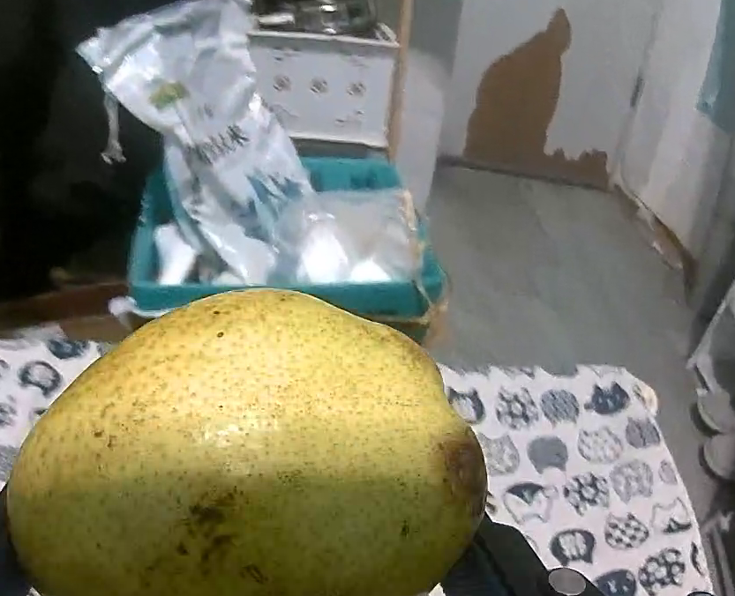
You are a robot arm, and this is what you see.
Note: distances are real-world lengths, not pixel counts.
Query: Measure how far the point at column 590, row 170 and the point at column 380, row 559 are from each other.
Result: Approx. 198.8 centimeters.
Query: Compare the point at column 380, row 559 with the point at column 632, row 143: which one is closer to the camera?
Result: The point at column 380, row 559.
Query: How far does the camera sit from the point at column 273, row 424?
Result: Approx. 7.0 centimeters.
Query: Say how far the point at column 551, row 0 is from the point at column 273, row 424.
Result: Approx. 175.0 centimeters.
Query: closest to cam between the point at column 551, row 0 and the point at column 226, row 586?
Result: The point at column 226, row 586.
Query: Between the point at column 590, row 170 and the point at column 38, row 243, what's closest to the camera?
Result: The point at column 38, row 243.
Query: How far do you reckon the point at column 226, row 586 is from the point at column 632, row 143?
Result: Approx. 200.3 centimeters.
